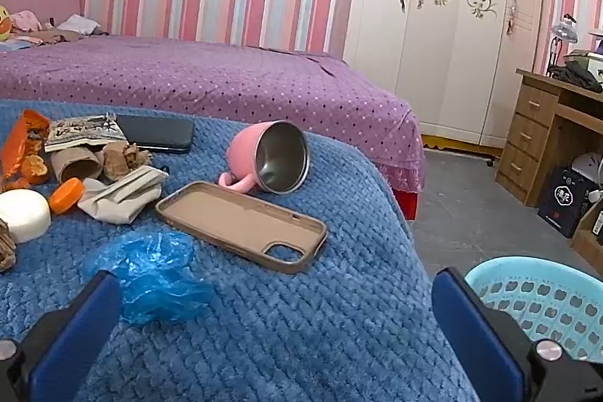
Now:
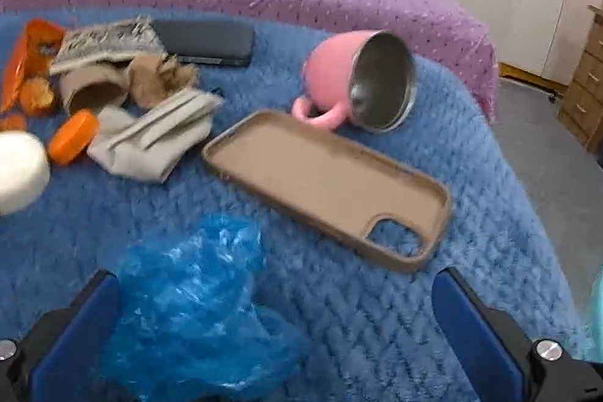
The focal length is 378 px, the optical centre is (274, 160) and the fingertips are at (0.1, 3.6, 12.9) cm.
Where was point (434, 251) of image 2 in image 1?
[311, 261]
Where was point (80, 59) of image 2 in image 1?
[67, 143]
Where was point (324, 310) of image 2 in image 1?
[232, 290]
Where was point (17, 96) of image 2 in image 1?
[19, 167]
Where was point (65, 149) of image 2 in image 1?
[62, 203]
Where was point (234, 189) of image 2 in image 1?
[177, 229]
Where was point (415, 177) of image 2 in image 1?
[302, 219]
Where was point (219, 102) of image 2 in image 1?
[166, 175]
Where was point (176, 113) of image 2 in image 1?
[137, 181]
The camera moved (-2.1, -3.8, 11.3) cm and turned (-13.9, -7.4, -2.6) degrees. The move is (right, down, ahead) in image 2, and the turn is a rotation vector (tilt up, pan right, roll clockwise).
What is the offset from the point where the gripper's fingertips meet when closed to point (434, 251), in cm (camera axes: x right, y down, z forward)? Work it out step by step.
Same point in image 1: (311, 261)
Lens distortion: significant, but it mostly cancels in the depth
Without the rotation = (311, 261) rotated by (13.9, 7.4, 2.6) degrees = (357, 171)
Parallax in y = 171 − 251 = -80 px
Pixels from centre = 171 − 160 = 11 px
Depth = (focal length × move down − pixels from centre × move ahead) / parallax = (378 × (-3.8) − 11 × 11.3) / (-80) = (-1436.4 − 124.3) / (-80) = -1560.7 / (-80) = 19.5 cm
Right of the camera ≈ 9.0 cm
Down from the camera ≈ 5.1 cm
From the fingertips = (right, down, depth) − fingertips = (9.0, 5.1, 19.5) − (0.1, 3.6, 12.9) = (8.9, 1.5, 6.6) cm
Between the fingers? no
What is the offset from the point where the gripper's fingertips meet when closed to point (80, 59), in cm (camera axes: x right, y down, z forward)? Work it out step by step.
Same point in image 1: (67, 143)
Lens distortion: too large to triangulate
Estimated depth ≈ 26.4 cm
Right of the camera ≈ -15.5 cm
Down from the camera ≈ -8.0 cm
From the fingertips = (right, down, depth) − fingertips = (-15.5, -8.0, 26.4) − (0.1, 3.6, 12.9) = (-15.6, -11.6, 13.5) cm
Between the fingers? no
